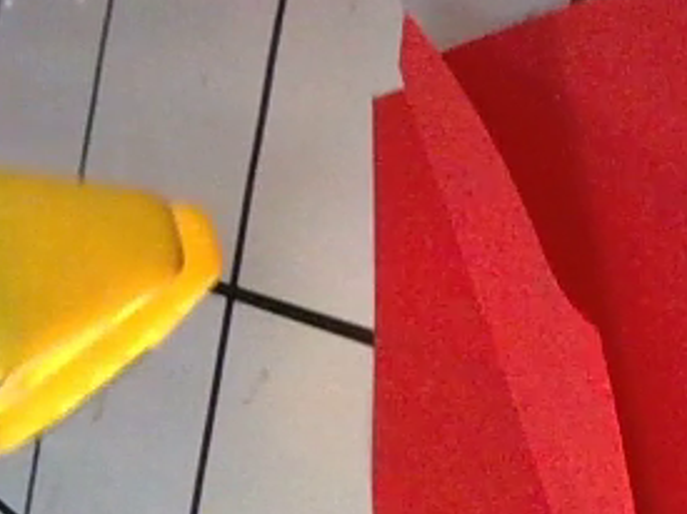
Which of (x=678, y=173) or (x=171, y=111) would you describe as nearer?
(x=678, y=173)

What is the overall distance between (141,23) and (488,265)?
0.176 meters

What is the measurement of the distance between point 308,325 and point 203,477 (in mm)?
59

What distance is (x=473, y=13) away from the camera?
0.210m

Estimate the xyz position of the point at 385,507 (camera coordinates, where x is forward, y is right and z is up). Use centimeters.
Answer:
(21.5, 1.0, -5.5)

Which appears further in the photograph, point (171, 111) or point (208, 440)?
point (171, 111)

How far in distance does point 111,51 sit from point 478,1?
16.6 cm

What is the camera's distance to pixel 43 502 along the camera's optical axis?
1.128 ft

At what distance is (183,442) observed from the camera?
281 millimetres

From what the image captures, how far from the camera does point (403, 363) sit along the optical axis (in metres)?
0.215

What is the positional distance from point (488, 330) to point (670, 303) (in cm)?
4.3

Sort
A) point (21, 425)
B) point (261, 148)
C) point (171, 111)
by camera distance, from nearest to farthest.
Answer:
point (21, 425)
point (261, 148)
point (171, 111)

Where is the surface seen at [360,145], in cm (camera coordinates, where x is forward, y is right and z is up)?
(23.4, 0.5, 2.6)

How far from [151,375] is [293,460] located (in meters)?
0.072

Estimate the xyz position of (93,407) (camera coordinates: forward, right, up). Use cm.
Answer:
(32.3, -7.8, -4.8)

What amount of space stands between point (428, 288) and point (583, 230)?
0.043 m

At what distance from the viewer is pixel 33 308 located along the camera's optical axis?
154mm

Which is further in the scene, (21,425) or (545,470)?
(21,425)

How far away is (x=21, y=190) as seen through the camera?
156mm

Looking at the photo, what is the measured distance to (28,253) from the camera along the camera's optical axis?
0.508ft

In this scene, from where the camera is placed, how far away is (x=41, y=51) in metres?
0.383

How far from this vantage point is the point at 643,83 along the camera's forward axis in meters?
0.173

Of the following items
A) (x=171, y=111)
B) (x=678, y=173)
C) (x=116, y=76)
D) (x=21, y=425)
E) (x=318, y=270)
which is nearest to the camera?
(x=678, y=173)
